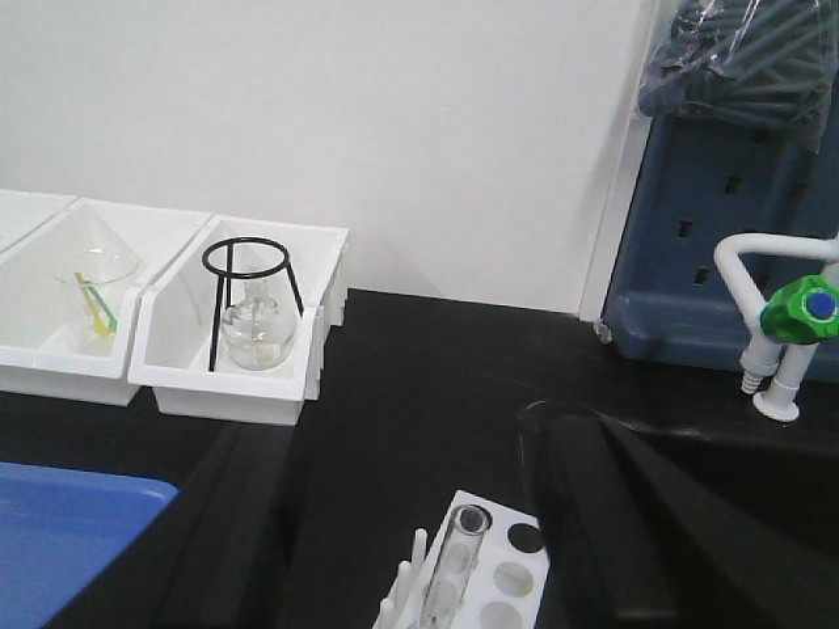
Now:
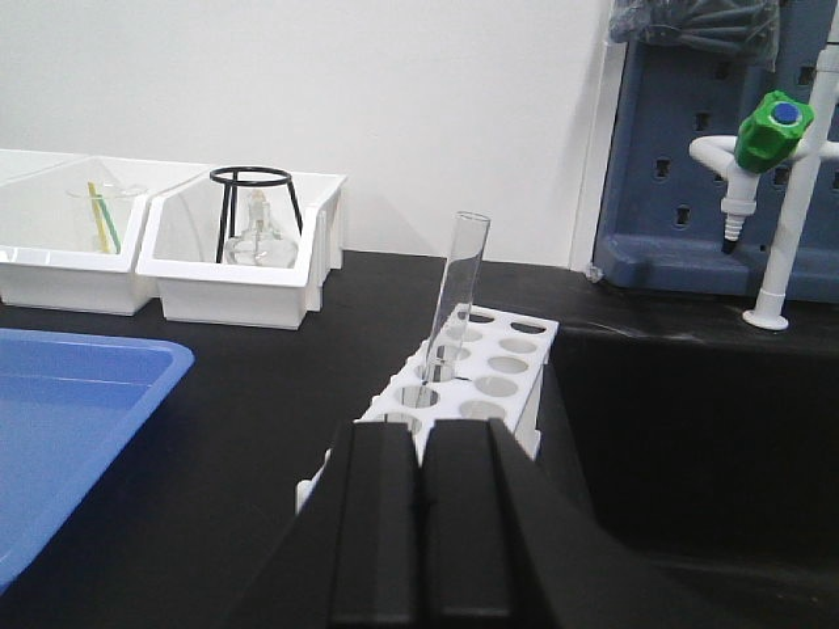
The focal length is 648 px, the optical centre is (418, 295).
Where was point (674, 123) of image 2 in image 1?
[701, 187]
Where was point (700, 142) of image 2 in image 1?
[726, 247]
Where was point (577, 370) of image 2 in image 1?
hidden
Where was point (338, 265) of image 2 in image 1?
[339, 321]
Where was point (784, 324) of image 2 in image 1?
[795, 413]
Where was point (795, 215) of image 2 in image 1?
hidden
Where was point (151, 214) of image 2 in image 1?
[141, 314]
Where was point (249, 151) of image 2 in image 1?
[246, 189]
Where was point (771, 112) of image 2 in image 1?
[805, 302]
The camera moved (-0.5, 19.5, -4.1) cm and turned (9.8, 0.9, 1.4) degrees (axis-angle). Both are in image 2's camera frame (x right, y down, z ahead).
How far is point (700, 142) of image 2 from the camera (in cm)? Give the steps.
In image 1: (726, 247)
Lens distortion: small
Without the rotation = (726, 247) rotated by (-9.8, -0.9, -1.4) degrees = (714, 351)
Disparity in y = 351 - 142 = 209 px
Pixels from centre = 351 - 295 = 56 px
Depth = (focal length * move down - pixels from centre * move ahead) / disparity = (648 * 19.5 - 56 * (-4.1)) / 209 = (12636 - (-229.6)) / 209 = 12865.6 / 209 = 61.6 cm
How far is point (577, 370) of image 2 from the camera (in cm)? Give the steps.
In image 1: hidden, so can't triangulate
Depth by eye ≈ 66.7 cm
